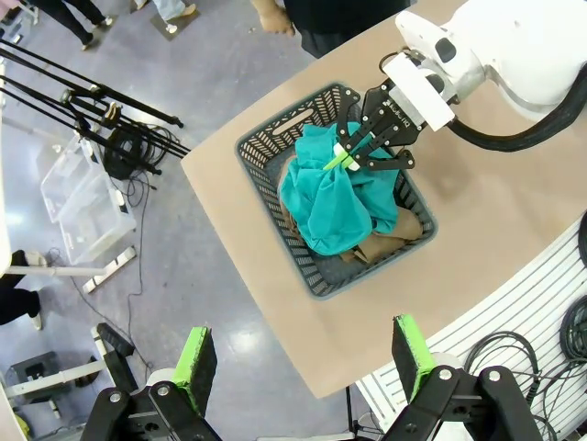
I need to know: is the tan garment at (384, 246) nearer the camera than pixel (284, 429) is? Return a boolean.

true

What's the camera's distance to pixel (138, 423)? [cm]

8.2 cm

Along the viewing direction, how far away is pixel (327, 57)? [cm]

66.7 cm

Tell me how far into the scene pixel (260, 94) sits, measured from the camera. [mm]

1662 mm

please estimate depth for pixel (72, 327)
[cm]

187.3 cm

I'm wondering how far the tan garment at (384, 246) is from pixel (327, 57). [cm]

43.3 cm

